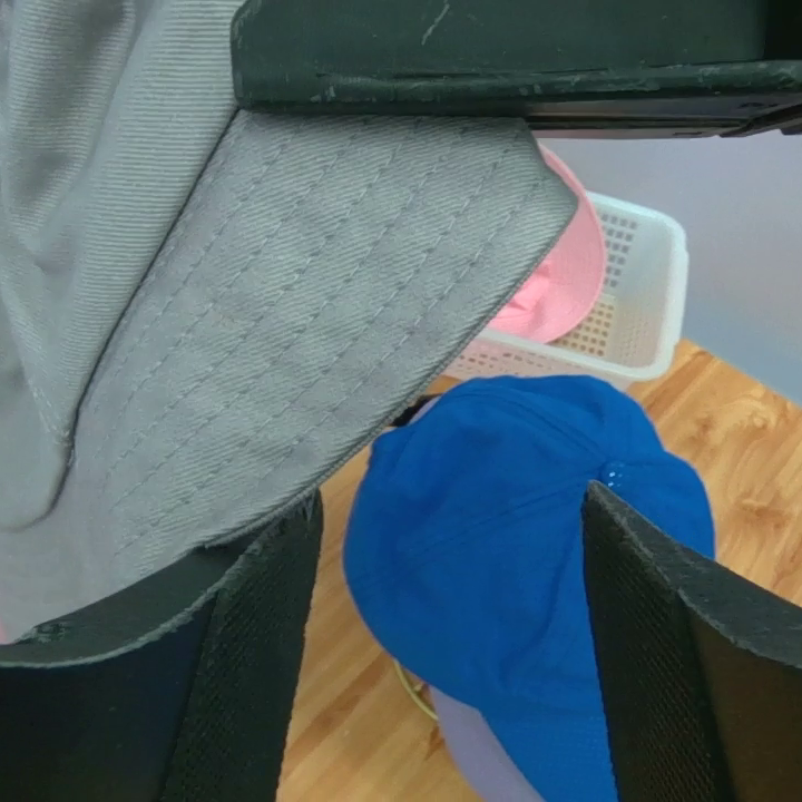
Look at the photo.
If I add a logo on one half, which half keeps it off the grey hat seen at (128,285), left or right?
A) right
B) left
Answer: A)
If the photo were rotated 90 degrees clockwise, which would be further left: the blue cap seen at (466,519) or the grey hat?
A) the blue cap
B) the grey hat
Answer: A)
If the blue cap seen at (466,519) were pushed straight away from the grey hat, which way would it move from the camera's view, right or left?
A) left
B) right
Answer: B)
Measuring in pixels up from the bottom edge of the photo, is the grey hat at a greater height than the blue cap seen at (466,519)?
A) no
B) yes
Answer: B)
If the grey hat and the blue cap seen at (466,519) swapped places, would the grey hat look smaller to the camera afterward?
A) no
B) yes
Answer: B)
